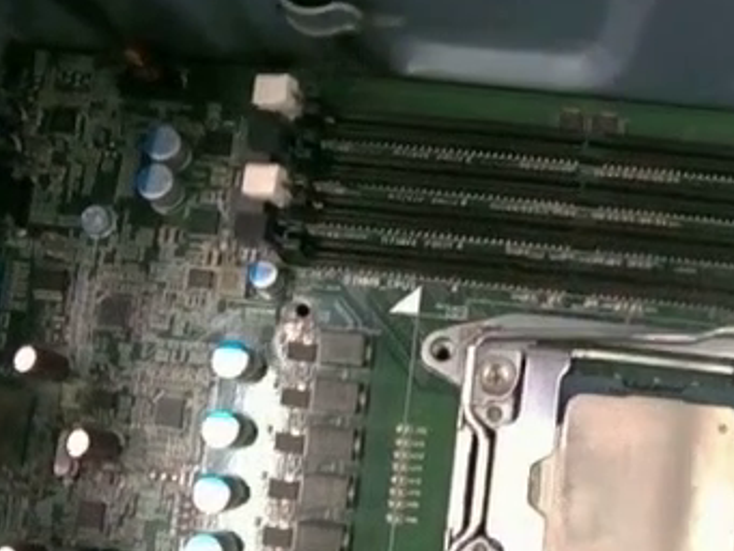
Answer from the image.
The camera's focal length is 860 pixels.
Are the camera and the silver cpu cover @ (485,481) separated by more than 100 millimeters? (Y/N)
Y
Tell me the distance between the camera and the spot at (20,388).
about 194 millimeters
Please estimate how far the spot at (689,481) lies from the silver cpu cover @ (485,481).
about 43 millimeters
How far into the scene is the spot at (515,276), counting from the camera?
about 190 millimeters
Identify the one closer to the camera: the spot at (689,481) or the spot at (248,50).
the spot at (689,481)
Checking: how far is the spot at (539,138) from my camera right now?
about 194 millimeters
I'd like to know the distance between the spot at (248,50) and the spot at (117,166).
about 40 millimeters
